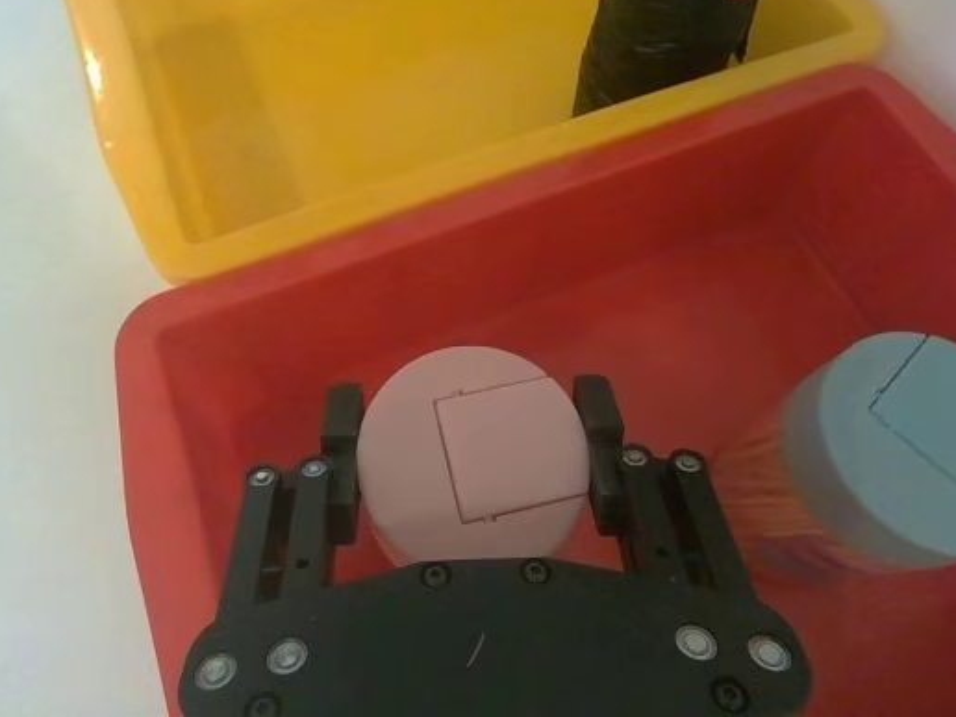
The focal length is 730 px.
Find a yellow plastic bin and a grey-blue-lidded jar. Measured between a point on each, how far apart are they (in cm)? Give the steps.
Yellow plastic bin: pixel (332, 30), depth ≈ 31.9 cm
Grey-blue-lidded jar: pixel (892, 465), depth ≈ 14.9 cm
Gap across the image ≈ 20.3 cm
Depth gap = 31.9 - 14.9 = 17.0 cm
Distance = sqrt(gap across the image^2 + depth gap^2) = sqrt(20.3^2 + 17.0^2) = 26.5 cm
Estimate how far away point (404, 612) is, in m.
0.109
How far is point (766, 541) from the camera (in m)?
0.191
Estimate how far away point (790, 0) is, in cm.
24.6
